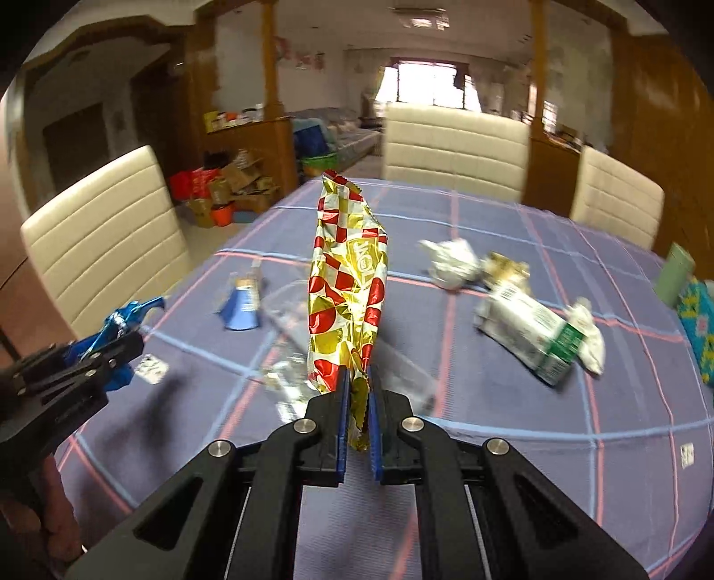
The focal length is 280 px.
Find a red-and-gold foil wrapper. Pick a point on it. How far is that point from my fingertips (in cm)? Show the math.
Where the fingertips would meet: at (359, 378), depth ≈ 12.9 cm
Red-and-gold foil wrapper: at (348, 271), depth ≈ 16.5 cm
Ahead = object depth − fingertip depth = 16.5 − 12.9 = 3.6 cm
Right of the fingertips ≈ -0.6 cm
Down from the fingertips ≈ -5.6 cm
Straight-line distance = √(ahead² + right² + down²) = √(3.6² + (-0.6)² + (-5.6)²) = 6.7 cm
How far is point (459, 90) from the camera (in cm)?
400.2
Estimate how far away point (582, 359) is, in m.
0.203
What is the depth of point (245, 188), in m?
2.099
